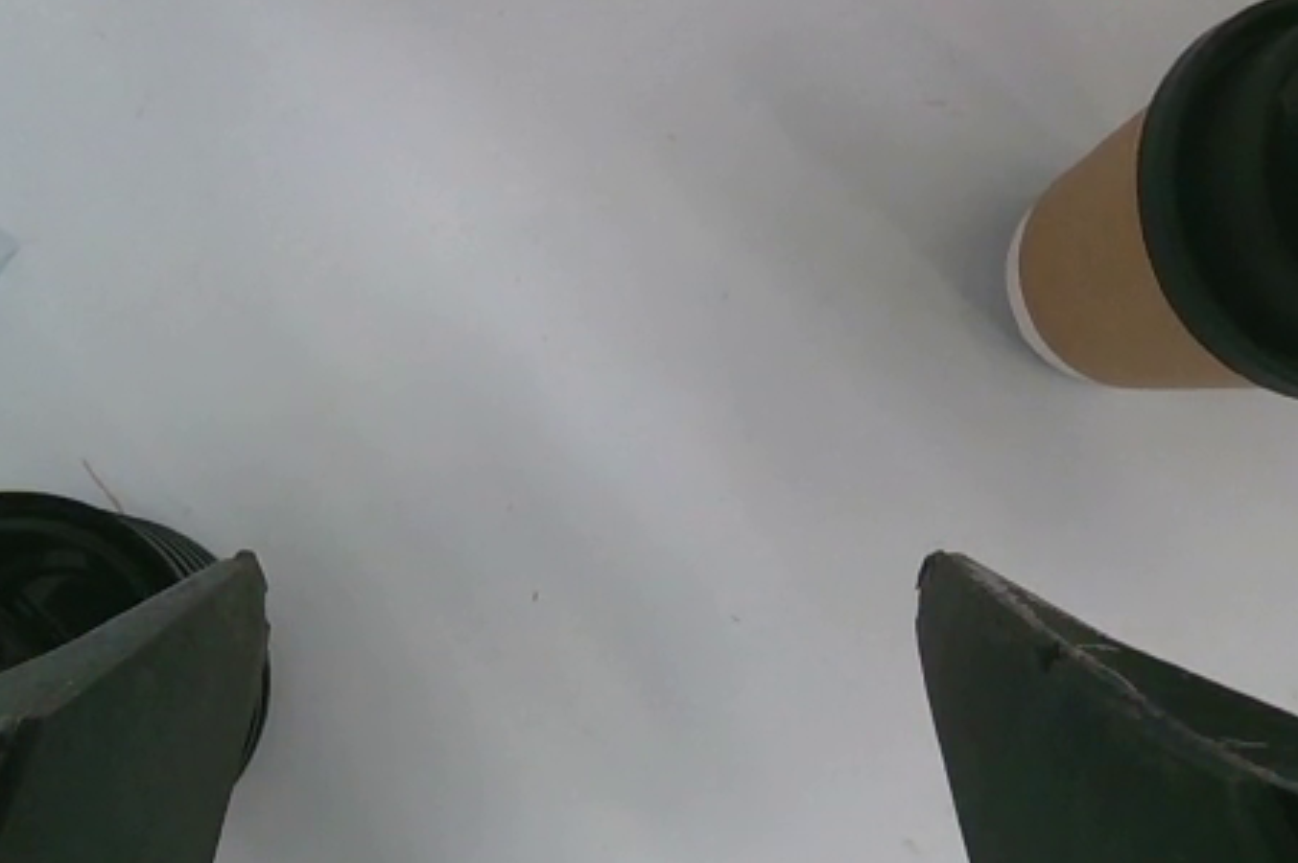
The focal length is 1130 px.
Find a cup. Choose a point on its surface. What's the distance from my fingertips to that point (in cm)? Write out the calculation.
Where the fingertips would meet: pixel (585, 586), depth: about 14.9 cm
Cup: pixel (1290, 228), depth: about 22.8 cm
Forward = object depth - fingertip depth = 22.8 - 14.9 = 7.9 cm
Right of the fingertips: about 14.3 cm
Down from the fingertips: about -6.3 cm
Straight-line distance = sqrt(forward^2 + right^2 + down^2) = sqrt(7.9^2 + 14.3^2 + (-6.3)^2) = 17.5 cm
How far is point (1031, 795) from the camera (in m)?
0.111
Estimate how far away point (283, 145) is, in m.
0.332
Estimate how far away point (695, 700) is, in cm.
31.1
